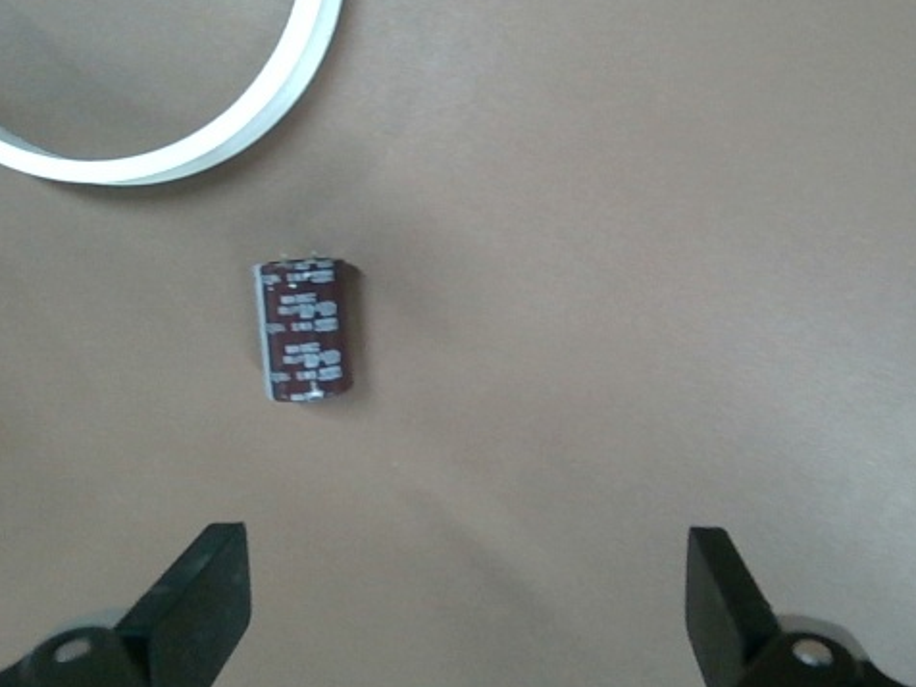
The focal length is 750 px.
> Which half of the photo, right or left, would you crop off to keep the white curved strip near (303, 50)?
right
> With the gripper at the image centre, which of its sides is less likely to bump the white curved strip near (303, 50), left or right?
right
